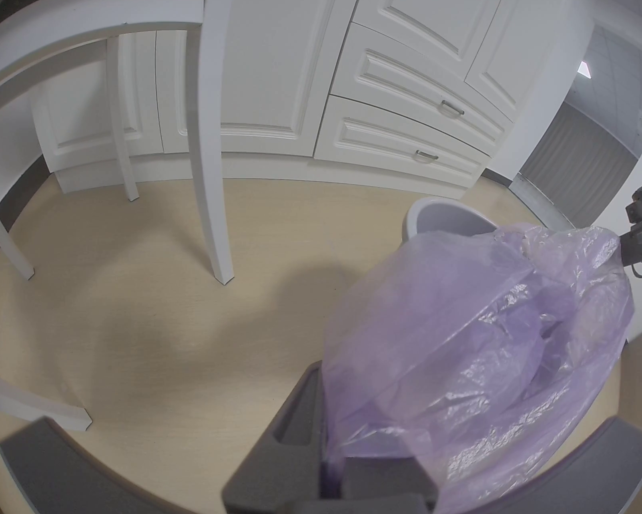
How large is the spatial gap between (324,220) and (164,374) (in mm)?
456

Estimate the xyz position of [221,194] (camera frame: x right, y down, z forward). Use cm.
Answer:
(-11.9, -7.5, 22.9)

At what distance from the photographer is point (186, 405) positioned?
0.211 metres

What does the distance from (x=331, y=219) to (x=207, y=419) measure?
48.3 centimetres

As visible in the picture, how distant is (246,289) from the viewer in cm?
34.9

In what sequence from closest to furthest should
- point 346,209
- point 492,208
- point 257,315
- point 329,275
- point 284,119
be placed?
point 257,315
point 329,275
point 284,119
point 346,209
point 492,208

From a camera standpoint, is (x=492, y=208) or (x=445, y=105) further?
(x=492, y=208)

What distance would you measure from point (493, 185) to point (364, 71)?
1874 millimetres

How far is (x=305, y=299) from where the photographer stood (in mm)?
365

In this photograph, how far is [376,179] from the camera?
2.254 ft

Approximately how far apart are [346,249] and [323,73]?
42.0 cm

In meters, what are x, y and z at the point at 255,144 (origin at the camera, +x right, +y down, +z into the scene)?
(-0.171, -0.290, 0.488)

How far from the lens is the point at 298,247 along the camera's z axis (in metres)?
0.443

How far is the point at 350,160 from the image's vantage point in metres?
0.591

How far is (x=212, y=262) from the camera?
310 mm

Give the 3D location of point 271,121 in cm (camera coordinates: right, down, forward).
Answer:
(-12.4, -33.3, 45.2)

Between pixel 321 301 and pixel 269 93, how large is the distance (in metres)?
0.471

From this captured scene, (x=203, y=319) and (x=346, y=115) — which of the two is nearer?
(x=203, y=319)

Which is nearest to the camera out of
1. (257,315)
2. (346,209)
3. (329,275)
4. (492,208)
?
(257,315)

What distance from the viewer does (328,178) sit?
0.644 meters

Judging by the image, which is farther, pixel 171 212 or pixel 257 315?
pixel 171 212

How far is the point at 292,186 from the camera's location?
0.595 m

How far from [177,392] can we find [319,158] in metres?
0.615
